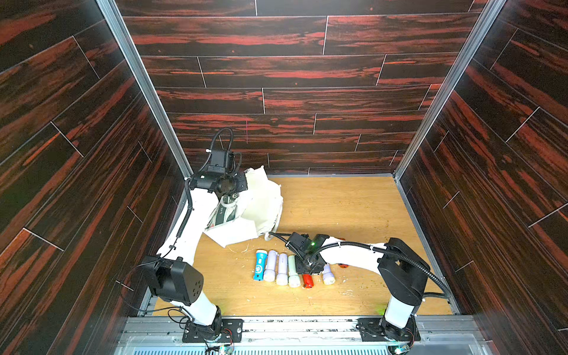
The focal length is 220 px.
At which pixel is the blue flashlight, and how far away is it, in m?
(261, 258), 0.884 m
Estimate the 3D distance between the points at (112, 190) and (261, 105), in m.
0.626
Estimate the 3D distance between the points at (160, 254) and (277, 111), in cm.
73.1
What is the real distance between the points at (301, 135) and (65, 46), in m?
0.797
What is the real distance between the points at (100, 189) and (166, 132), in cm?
43.7
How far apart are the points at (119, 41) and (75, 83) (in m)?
0.260
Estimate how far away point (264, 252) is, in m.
0.901
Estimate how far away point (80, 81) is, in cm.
59.2
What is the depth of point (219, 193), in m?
0.566
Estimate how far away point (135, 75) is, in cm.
80.9
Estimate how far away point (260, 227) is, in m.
0.857
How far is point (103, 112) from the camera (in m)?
0.671
